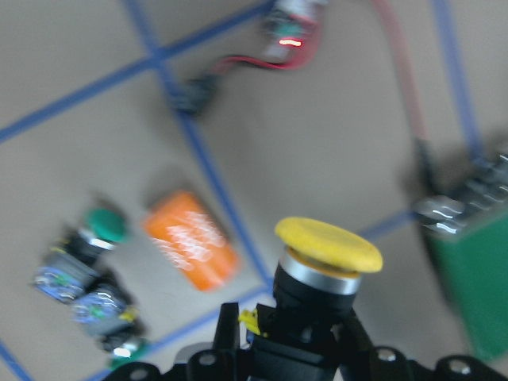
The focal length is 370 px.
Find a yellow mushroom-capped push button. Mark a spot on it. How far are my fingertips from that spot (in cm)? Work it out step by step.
Where the fingertips would meet: pixel (284, 323), depth ≈ 16.0 cm
Yellow mushroom-capped push button: pixel (323, 242), depth ≈ 12.2 cm
Ahead = object depth - fingertip depth = 12.2 - 16.0 = -3.8 cm
Right of the fingertips ≈ 1.0 cm
Down from the fingertips ≈ -4.1 cm
Straight-line distance = sqrt(ahead^2 + right^2 + down^2) = sqrt((-3.8)^2 + 1.0^2 + (-4.1)^2) = 5.7 cm
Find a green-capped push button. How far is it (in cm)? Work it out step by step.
Position in the image: (105, 222)
Edge pixels: (86, 218), (126, 230)
Size in pixels = sqrt((126 - 86)^2 + (230 - 218)^2) = 42 px
Physical size ≈ 3.6 cm
Distance = focal length * physical size / size in pixels = 370 * 3.6 / 42 = 31.7 cm
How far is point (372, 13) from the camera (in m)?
0.337
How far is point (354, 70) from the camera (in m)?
0.347
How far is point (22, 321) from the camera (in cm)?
34.9
